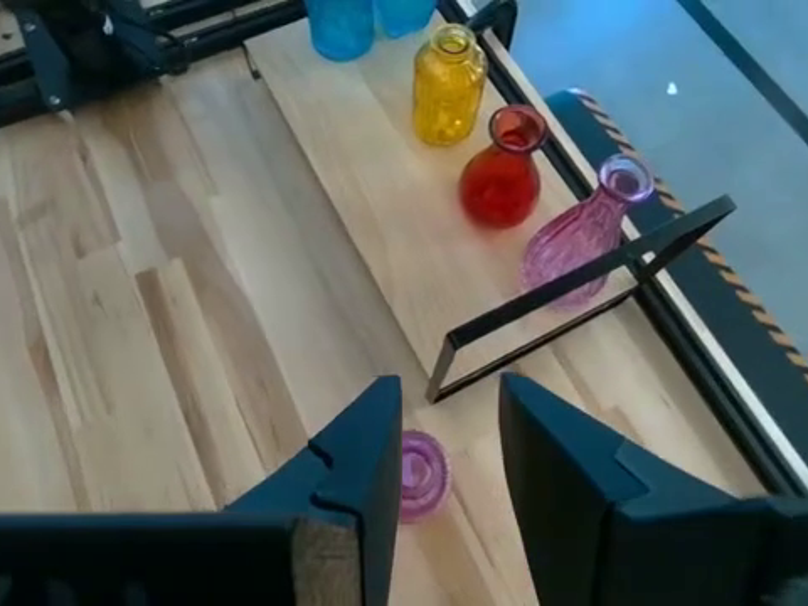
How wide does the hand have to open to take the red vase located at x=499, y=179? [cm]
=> Close to 5.4 centimetres.
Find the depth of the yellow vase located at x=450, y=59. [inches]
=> Looks like 17.0 inches.
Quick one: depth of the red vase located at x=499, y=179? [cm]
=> 43.1 centimetres, roughly.
